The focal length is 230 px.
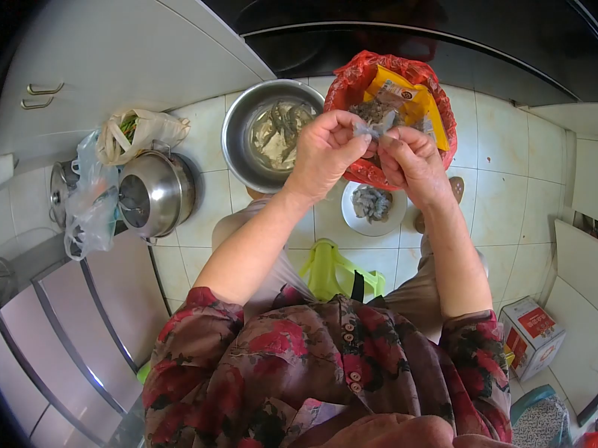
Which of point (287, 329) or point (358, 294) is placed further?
point (358, 294)

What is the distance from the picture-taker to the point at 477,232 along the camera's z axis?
0.672m

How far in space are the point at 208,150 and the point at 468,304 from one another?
84.8cm

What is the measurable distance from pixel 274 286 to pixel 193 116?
705 millimetres

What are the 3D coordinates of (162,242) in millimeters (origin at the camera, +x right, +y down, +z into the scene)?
(-599, 75, 881)

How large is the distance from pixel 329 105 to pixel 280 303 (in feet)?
1.279

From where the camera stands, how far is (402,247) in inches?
29.40

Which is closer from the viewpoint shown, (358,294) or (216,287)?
(216,287)

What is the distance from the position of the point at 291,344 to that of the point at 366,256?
0.598 metres

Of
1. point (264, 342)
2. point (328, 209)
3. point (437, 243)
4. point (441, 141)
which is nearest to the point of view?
point (264, 342)

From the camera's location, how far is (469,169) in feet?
2.040

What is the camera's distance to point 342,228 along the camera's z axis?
0.749 m

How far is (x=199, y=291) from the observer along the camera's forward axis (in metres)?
0.292

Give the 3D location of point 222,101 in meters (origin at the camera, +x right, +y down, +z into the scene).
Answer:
(-0.280, -0.438, 0.707)

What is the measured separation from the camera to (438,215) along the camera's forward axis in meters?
0.246

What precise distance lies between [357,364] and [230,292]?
19.0 cm

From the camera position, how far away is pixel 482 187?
2.056 feet

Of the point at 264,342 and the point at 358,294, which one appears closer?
the point at 264,342

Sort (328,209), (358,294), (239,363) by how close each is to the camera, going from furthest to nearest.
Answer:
1. (328,209)
2. (358,294)
3. (239,363)

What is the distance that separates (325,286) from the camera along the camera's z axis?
58.7 cm

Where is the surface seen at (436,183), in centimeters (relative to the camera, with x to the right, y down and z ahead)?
(15.7, -4.9, 22.7)

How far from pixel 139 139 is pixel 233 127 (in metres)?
0.304

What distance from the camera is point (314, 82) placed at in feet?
2.103
